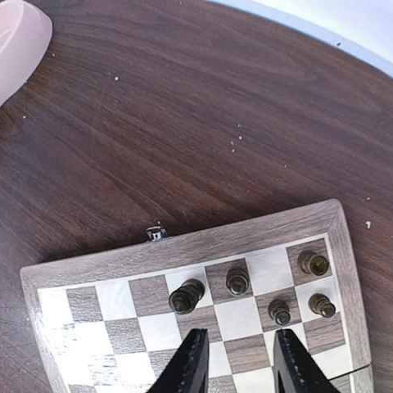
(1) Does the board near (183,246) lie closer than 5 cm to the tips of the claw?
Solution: nope
